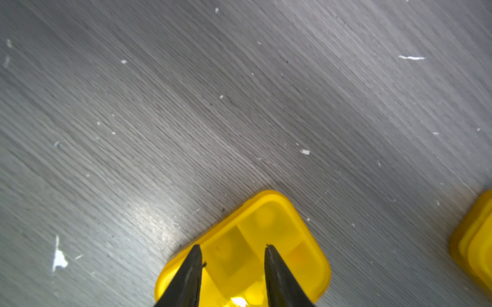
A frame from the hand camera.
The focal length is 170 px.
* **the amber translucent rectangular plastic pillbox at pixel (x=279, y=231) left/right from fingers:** 1 in to the right.
